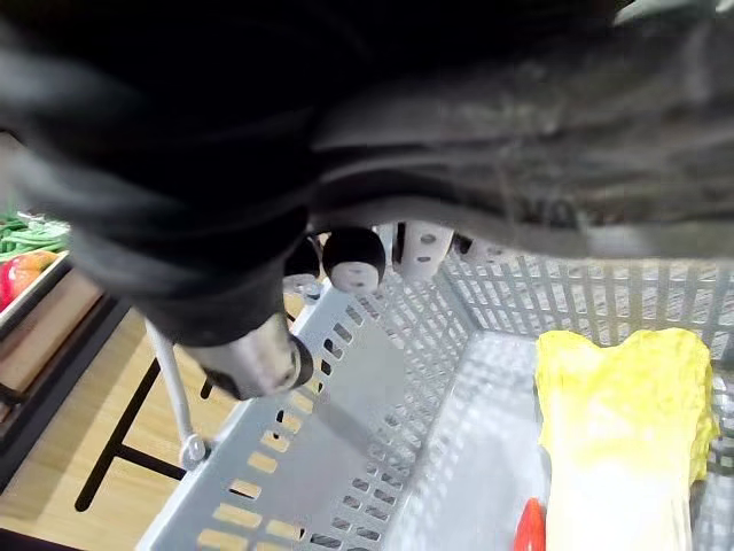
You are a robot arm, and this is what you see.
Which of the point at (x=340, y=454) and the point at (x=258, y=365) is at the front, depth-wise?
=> point at (x=258, y=365)
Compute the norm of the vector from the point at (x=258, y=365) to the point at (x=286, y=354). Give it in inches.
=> 0.3
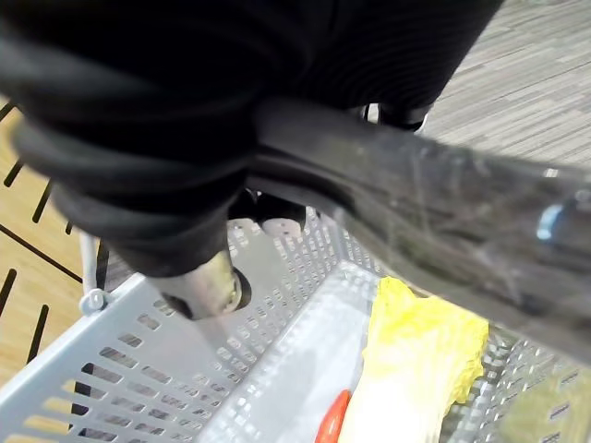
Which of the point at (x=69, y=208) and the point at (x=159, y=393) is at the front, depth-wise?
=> point at (x=69, y=208)
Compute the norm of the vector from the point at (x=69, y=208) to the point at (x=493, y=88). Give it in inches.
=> 53.7
